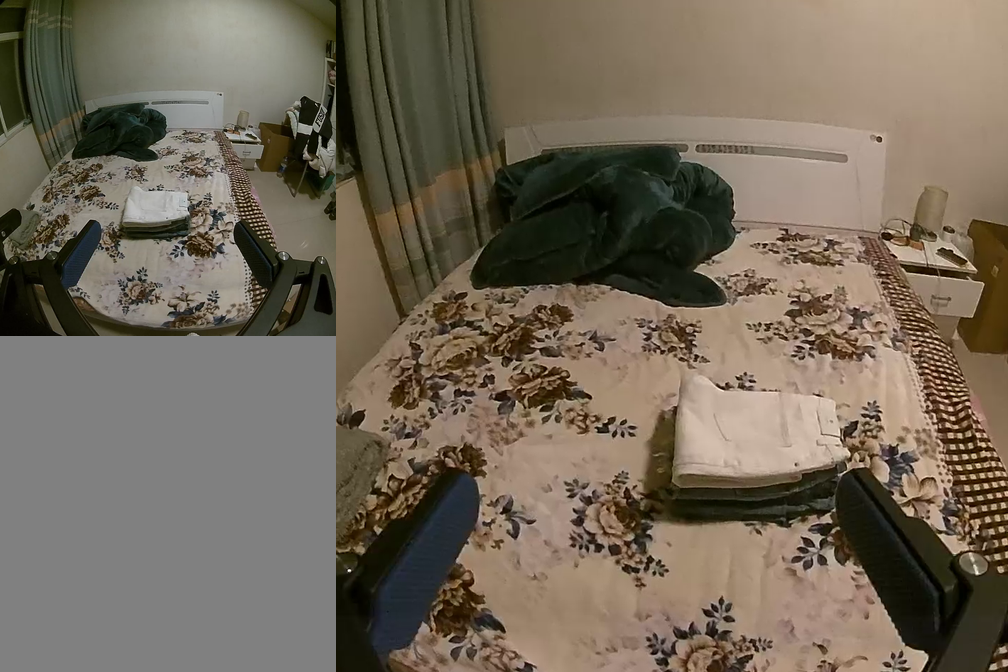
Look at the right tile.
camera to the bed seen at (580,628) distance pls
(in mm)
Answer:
Close to 623 millimeters.
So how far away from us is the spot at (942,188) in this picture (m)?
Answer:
Looks like 1.947 meters.
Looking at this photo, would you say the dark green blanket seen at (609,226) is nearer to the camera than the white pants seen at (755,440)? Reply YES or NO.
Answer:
NO.
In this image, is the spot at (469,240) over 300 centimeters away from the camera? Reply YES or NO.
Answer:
NO.
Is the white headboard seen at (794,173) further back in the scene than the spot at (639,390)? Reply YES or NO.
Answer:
YES.
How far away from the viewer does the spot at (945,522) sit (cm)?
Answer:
Maybe 73.8 centimeters.
